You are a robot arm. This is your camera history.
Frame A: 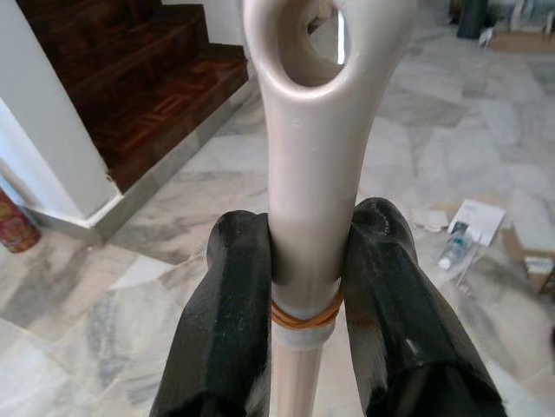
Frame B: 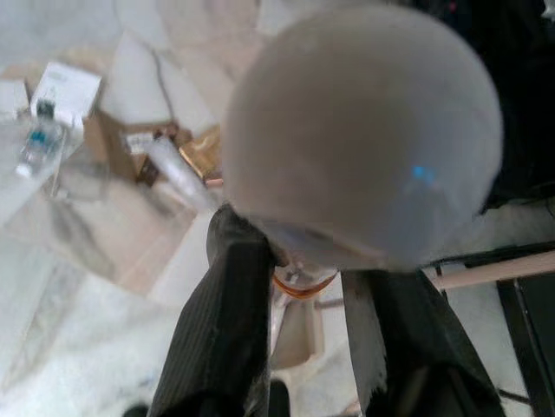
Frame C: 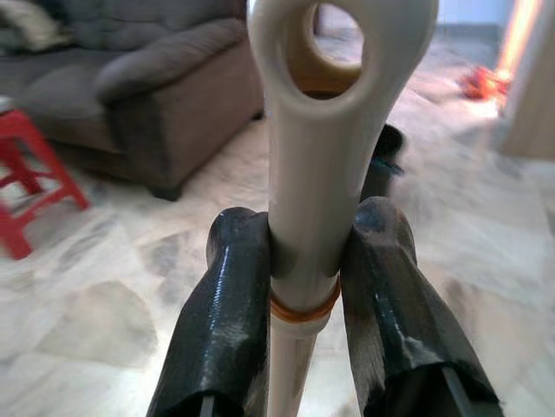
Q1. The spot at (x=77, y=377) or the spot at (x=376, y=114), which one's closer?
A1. The spot at (x=376, y=114)

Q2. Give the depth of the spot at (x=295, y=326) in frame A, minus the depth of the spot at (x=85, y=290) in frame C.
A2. -995 mm

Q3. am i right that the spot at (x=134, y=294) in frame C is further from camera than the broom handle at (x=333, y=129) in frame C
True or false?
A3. True

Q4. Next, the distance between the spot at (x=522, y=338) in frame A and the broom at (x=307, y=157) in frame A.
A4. ~985 mm

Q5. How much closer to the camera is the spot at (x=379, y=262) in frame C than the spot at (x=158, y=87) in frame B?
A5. 856 mm

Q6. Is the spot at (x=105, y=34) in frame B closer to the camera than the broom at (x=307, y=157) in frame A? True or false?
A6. False

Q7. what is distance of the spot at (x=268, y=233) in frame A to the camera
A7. ~88 mm

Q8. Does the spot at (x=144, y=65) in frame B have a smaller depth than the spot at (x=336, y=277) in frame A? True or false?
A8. False

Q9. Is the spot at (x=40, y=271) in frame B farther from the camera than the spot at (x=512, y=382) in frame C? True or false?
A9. False

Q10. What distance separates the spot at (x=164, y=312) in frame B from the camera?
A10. ~774 mm

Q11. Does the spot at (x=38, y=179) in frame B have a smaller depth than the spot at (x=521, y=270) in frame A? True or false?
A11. True

